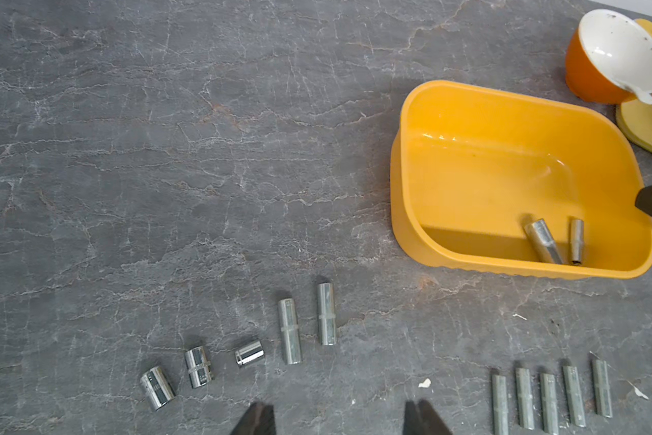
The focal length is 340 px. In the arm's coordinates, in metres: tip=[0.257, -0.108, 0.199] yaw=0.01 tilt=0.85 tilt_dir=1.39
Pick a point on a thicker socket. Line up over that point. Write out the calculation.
Thicker socket: at (542, 241)
Where the gripper would land: (286, 380)
Error right in the picture ~ 0.248 m
Error up in the picture ~ 0.120 m
Picture right, in the arm's axes = (cos(yaw), sin(yaw)) = (cos(0.01), sin(0.01)) = (1.000, 0.010)
Picture up, in the arm's axes = (-sin(yaw), cos(yaw)) = (-0.010, 1.000)
Move = error right * picture right + error up * picture up = 0.248 * (1.000, 0.010) + 0.120 * (-0.010, 1.000) = (0.247, 0.122) m
Goal = tip + move = (0.257, -0.108) + (0.247, 0.122) = (0.504, 0.014) m
Distance to move = sqrt(0.247**2 + 0.122**2) = 0.275 m
Lined up to begin with (within 0.02 m)? 0.275 >= 0.02, so no
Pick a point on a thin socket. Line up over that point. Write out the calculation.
Thin socket: at (576, 241)
Where the gripper would land: (286, 380)
Error right in the picture ~ 0.294 m
Error up in the picture ~ 0.124 m
Picture right, in the arm's axes = (cos(yaw), sin(yaw)) = (cos(0.01), sin(0.01)) = (1.000, 0.010)
Picture up, in the arm's axes = (-sin(yaw), cos(yaw)) = (-0.010, 1.000)
Move = error right * picture right + error up * picture up = 0.294 * (1.000, 0.010) + 0.124 * (-0.010, 1.000) = (0.293, 0.127) m
Goal = tip + move = (0.257, -0.108) + (0.293, 0.127) = (0.550, 0.019) m
Distance to move = sqrt(0.293**2 + 0.127**2) = 0.319 m
Lined up to begin with (within 0.02 m)? 0.319 >= 0.02, so no
